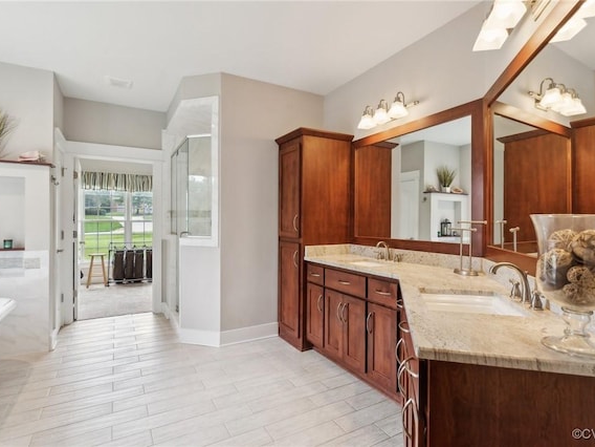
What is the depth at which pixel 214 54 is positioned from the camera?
2969mm

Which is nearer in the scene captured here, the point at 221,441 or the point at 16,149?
the point at 221,441

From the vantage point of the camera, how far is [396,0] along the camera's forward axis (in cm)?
221

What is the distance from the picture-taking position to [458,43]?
237 centimetres

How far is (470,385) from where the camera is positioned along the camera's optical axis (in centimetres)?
98

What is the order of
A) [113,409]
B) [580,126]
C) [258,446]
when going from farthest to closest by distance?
[113,409], [258,446], [580,126]

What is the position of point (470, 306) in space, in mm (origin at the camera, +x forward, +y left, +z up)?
(1770, -972, -466)

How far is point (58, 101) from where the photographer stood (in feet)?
11.8

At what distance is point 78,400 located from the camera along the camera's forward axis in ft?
7.51

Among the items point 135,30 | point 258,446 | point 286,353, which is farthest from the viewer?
point 286,353

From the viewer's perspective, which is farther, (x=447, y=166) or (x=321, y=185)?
(x=321, y=185)

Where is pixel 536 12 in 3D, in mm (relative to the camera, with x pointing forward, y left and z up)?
(1517, -1154, 1017)

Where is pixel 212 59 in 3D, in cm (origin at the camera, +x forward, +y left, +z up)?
(306, 81, 157)

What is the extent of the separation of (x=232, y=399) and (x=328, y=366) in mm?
899

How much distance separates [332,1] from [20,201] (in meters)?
3.44

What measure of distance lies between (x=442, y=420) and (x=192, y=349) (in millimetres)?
2748

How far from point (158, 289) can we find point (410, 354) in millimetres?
4010

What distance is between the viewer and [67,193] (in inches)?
155

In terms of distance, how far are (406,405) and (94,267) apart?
6999 millimetres

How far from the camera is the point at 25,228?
3130 millimetres

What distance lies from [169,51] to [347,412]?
3.30m

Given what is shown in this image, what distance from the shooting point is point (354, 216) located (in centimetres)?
342

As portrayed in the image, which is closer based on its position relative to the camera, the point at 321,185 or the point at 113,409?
the point at 113,409
